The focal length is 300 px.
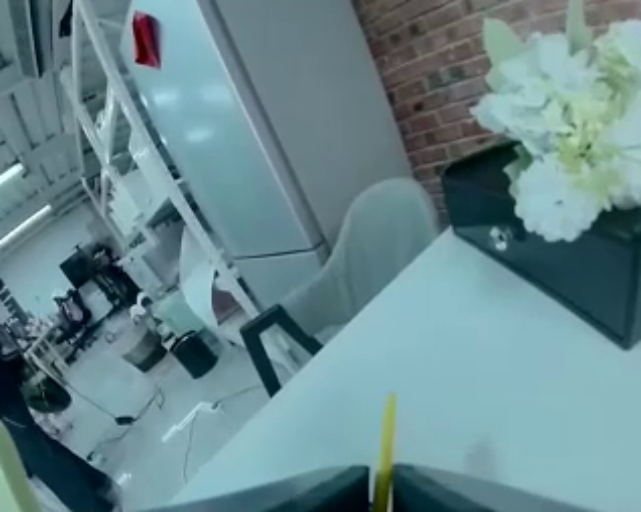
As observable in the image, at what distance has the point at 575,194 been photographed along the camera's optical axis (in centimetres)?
11.6

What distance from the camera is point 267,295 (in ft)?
3.72

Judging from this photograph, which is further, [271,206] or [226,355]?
[226,355]

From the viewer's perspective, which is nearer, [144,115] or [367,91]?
[367,91]

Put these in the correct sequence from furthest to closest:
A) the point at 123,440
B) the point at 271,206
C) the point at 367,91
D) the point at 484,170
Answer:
1. the point at 123,440
2. the point at 367,91
3. the point at 271,206
4. the point at 484,170

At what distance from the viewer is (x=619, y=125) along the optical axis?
0.11 meters

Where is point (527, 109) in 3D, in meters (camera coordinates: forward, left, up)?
(0.142, -0.109, 0.087)

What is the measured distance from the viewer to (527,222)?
14.1 centimetres

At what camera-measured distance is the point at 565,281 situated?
0.515 feet

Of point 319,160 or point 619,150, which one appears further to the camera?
point 319,160

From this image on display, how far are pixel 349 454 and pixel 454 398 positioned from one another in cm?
7.2

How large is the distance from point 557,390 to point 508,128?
0.498ft

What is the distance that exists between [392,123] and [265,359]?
2.775 ft

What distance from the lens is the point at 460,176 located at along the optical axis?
0.29 metres

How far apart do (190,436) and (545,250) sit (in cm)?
184.7

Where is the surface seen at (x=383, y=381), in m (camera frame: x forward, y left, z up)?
(0.193, -0.042, -0.086)

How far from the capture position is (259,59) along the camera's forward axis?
68.7cm

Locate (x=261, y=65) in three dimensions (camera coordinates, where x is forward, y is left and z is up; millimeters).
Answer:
(692, 149, 446)

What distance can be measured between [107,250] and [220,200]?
17.906ft

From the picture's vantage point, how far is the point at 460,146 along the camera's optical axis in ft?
3.15

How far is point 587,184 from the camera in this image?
0.369ft

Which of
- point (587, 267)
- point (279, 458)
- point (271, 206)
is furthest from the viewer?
point (271, 206)

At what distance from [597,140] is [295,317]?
66.9 cm
